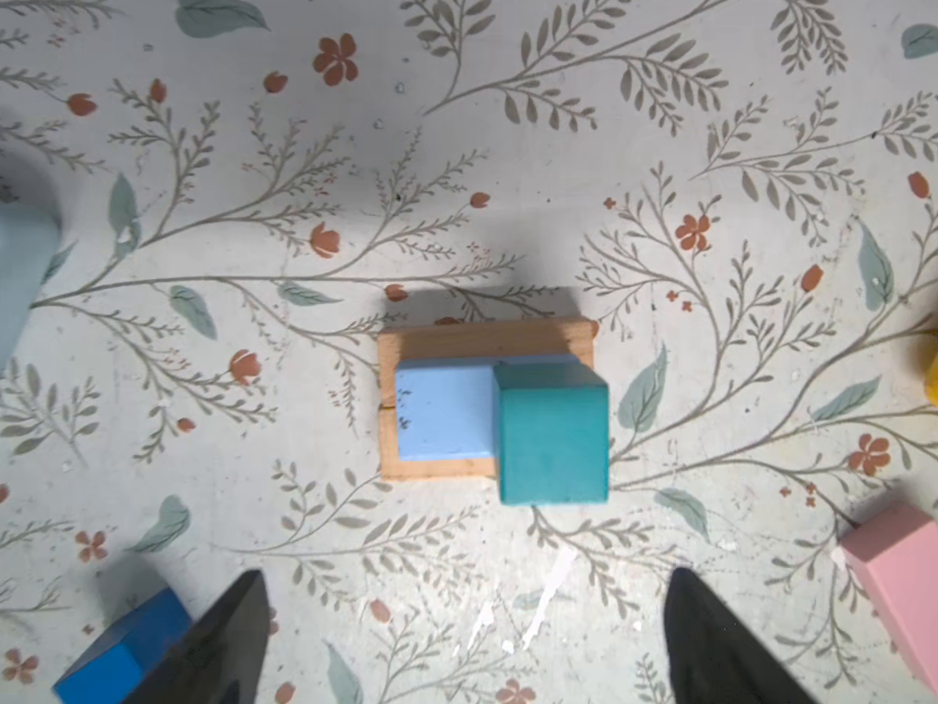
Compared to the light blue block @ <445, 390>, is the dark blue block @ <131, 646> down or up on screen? Down.
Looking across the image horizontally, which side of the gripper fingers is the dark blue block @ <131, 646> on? Left.
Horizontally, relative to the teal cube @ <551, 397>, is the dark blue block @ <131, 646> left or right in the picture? Left.
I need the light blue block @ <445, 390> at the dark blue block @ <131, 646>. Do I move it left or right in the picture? Left.
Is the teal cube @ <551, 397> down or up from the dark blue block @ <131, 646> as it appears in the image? Up.
